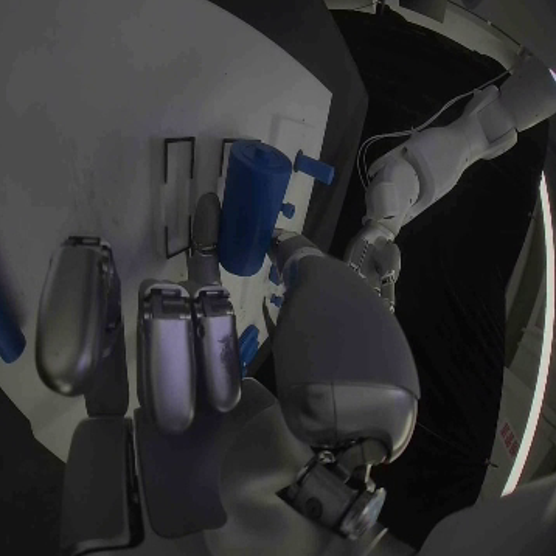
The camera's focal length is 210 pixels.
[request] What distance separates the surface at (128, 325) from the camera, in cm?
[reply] roughly 11.2cm
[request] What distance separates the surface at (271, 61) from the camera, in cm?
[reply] roughly 13.3cm
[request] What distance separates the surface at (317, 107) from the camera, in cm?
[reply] roughly 23.4cm
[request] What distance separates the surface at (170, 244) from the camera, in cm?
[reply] roughly 10.9cm
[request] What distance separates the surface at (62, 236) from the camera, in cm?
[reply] roughly 6.0cm
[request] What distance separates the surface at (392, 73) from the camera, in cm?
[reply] roughly 77.9cm
